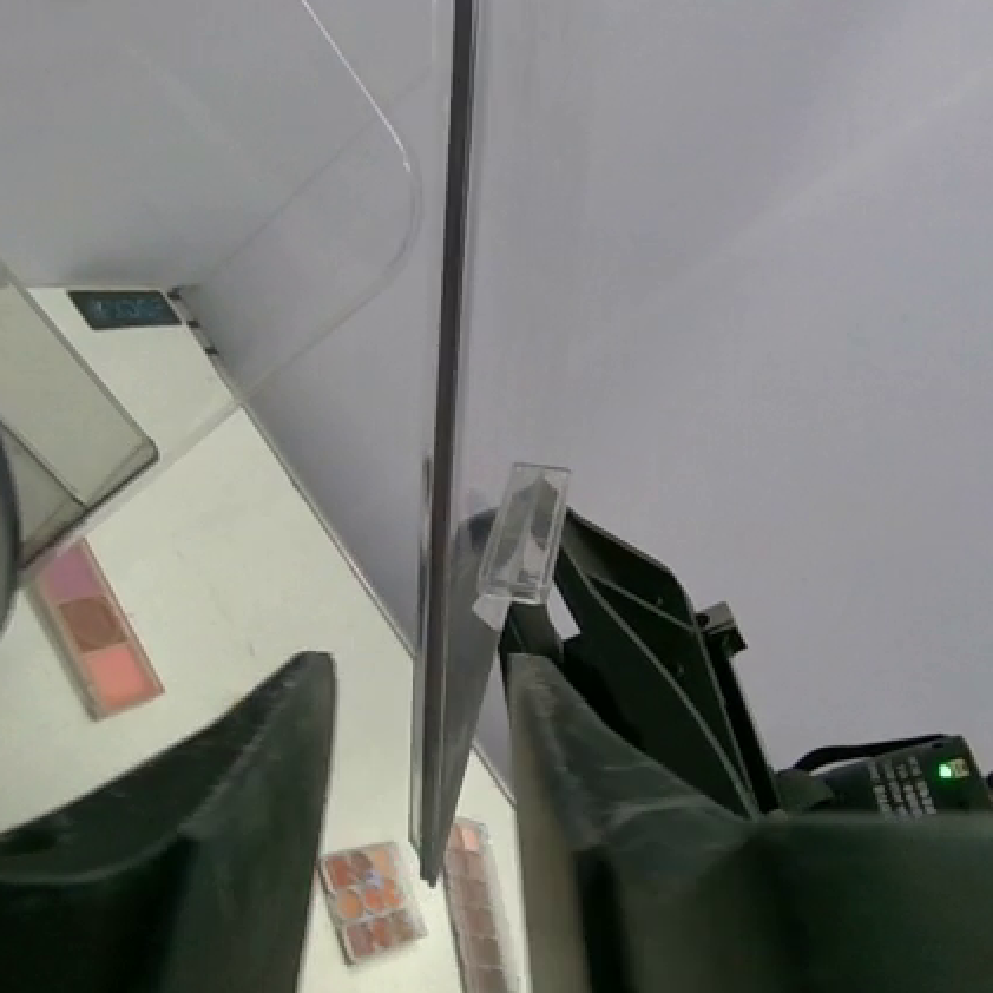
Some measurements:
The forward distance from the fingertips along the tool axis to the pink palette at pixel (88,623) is 8.6 inches.
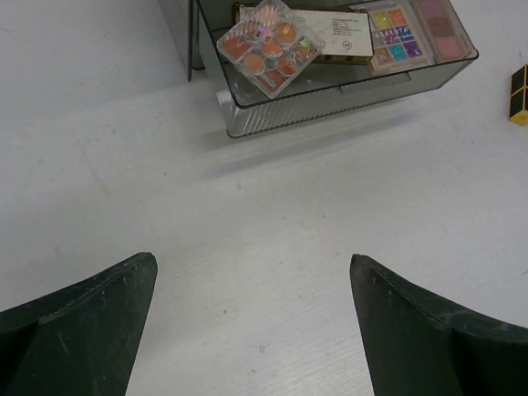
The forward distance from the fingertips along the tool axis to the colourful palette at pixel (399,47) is 11.1 inches.
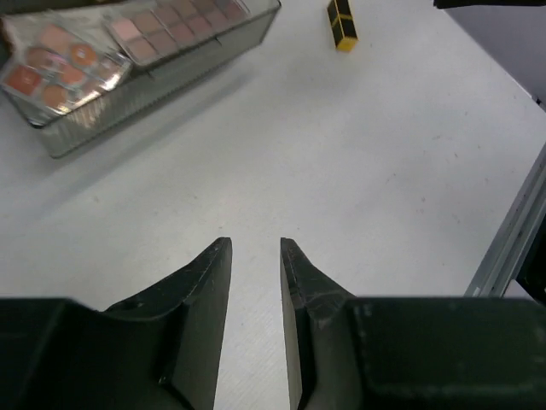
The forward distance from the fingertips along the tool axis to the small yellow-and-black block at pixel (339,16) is 15.9 inches.
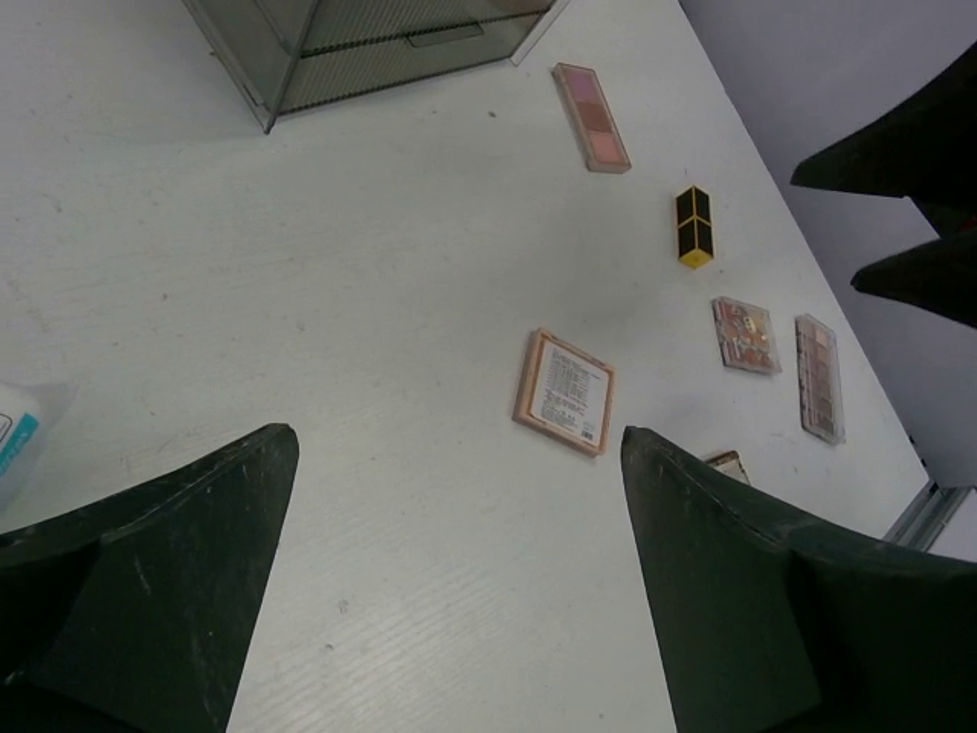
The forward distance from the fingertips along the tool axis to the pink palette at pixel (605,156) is 15.8 inches.
